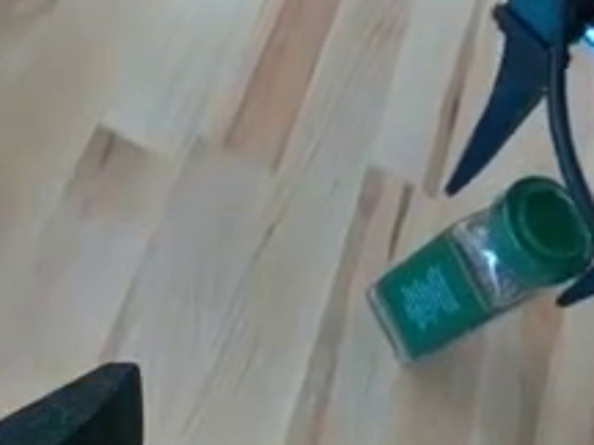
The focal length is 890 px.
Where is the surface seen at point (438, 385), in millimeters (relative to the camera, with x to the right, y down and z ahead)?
(69, 80, 435)

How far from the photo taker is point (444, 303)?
40.0cm

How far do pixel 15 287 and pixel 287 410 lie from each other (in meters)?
0.129

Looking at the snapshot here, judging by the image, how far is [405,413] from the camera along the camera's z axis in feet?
1.379

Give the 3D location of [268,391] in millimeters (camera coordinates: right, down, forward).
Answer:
(-13, 75, 396)

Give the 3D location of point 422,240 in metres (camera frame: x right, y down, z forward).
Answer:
(0.066, 0.010, 0.471)

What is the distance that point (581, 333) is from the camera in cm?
48.9

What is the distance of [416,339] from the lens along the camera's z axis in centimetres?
42.2

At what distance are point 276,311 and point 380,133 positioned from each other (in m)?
0.131

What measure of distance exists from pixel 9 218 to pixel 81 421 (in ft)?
1.032

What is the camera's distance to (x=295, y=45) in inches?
19.40

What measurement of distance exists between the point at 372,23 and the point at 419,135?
0.076 m

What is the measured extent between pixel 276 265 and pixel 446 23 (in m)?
0.217

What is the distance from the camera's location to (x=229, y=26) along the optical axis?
48.0 cm

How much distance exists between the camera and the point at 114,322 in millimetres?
380

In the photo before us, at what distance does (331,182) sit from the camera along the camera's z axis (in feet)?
1.515

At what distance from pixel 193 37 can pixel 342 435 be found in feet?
0.708

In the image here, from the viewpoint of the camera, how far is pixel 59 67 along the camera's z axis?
1.391 ft
